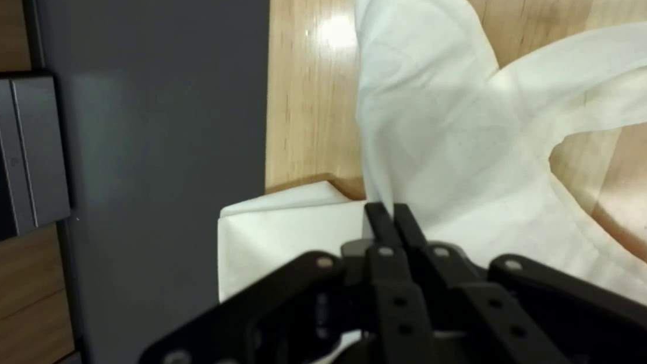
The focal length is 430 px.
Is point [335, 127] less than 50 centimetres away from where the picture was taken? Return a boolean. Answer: true
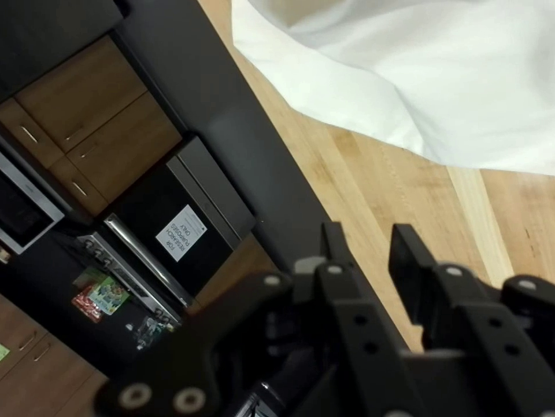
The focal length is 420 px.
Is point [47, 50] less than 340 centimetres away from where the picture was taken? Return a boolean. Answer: true
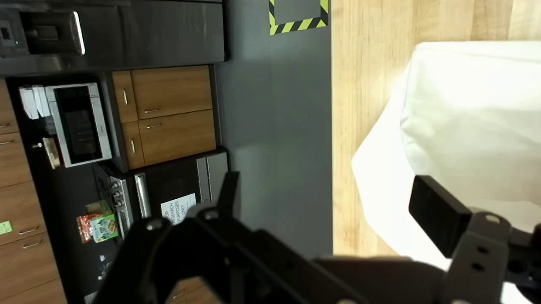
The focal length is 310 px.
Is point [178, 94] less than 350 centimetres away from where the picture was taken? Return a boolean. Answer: true
